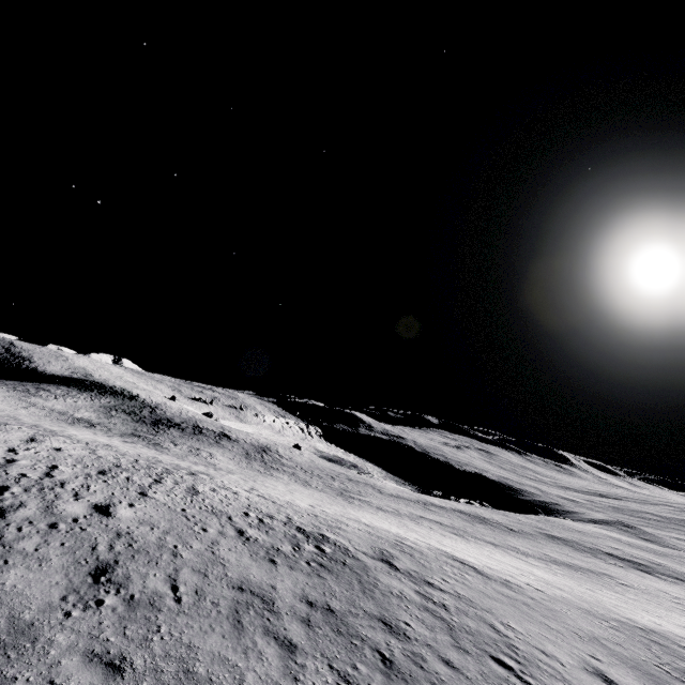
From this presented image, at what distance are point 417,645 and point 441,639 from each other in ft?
3.64

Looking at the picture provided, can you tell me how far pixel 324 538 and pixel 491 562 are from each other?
13.8 metres

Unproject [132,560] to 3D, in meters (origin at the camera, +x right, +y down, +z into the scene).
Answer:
(-6.59, 6.82, 10.73)

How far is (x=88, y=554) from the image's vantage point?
1045 cm

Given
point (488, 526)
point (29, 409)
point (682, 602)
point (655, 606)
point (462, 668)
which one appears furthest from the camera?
point (29, 409)

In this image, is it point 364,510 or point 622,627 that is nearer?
point 622,627

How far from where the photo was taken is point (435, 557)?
19.4 meters

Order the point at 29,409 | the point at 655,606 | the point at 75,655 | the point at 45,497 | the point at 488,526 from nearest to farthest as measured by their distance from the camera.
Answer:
the point at 75,655 → the point at 45,497 → the point at 655,606 → the point at 488,526 → the point at 29,409

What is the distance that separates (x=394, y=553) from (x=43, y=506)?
15.3m

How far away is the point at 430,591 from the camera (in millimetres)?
13906

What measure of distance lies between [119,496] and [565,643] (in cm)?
1878

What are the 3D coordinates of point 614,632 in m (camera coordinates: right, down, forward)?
(11.69, 12.42, 14.70)

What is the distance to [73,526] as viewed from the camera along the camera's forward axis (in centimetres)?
1184

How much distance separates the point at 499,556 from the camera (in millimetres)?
28031

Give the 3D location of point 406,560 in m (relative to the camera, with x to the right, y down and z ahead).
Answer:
(3.16, 10.80, 16.98)

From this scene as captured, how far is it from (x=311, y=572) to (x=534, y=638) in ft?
26.7

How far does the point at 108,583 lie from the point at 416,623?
367 inches

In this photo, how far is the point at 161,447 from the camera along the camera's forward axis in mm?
45875

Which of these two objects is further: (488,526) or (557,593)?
(488,526)

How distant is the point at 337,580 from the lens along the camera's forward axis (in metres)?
12.7

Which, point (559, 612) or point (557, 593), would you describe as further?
point (557, 593)

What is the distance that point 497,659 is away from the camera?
1018 centimetres

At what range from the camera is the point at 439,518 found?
1673 inches
